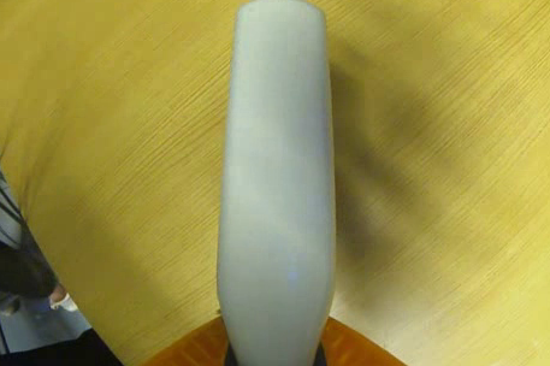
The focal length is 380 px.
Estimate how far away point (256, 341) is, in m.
0.10
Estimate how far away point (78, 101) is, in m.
0.28
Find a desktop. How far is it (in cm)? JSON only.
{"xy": [521, 135], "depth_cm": 21.6}
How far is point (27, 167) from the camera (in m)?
0.28
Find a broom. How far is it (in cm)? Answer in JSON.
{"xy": [275, 195], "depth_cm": 10.4}
